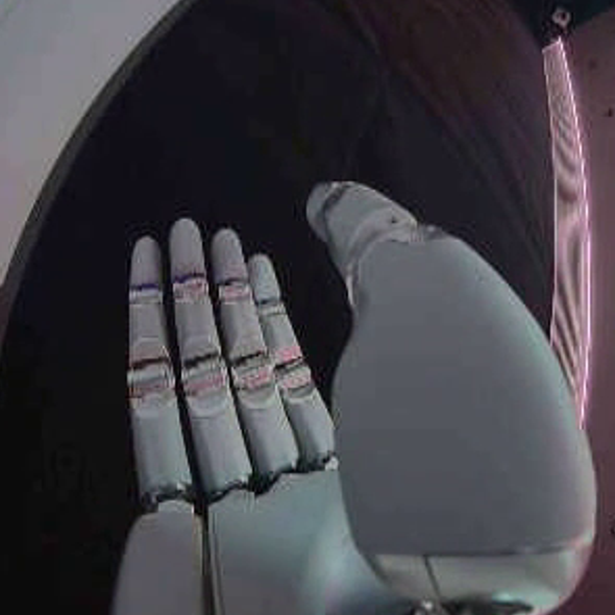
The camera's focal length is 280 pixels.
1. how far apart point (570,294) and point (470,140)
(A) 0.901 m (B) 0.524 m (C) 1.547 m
A
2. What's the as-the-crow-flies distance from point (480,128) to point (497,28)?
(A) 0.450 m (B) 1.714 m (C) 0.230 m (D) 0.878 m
D
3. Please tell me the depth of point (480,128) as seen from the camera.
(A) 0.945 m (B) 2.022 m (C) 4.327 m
A
